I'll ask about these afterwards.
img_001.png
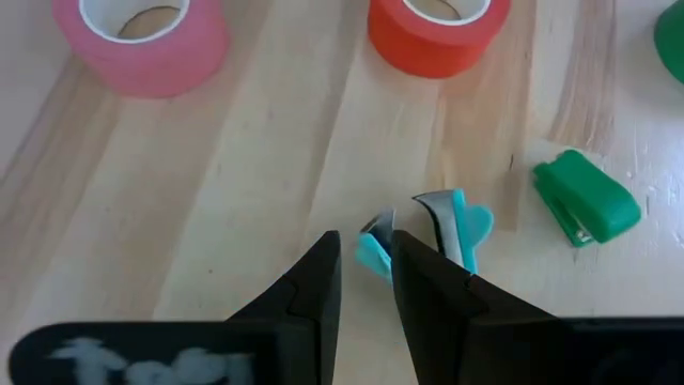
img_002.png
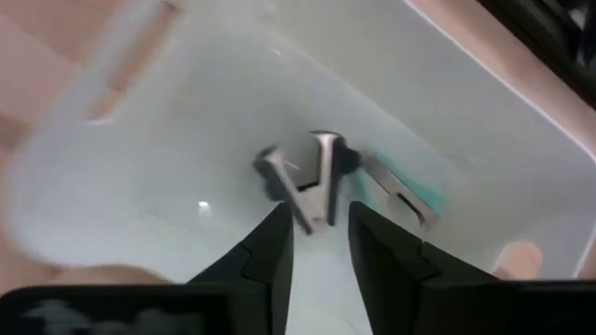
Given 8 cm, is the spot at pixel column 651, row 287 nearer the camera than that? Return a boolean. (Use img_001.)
False

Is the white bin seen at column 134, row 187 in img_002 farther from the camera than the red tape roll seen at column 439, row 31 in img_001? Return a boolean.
True

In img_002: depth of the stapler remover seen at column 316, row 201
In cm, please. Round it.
17 cm

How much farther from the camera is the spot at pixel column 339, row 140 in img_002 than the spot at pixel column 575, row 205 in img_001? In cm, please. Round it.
4 cm

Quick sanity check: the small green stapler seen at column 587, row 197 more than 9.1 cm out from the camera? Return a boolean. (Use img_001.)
True

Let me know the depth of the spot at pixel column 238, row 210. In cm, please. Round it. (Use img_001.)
14 cm

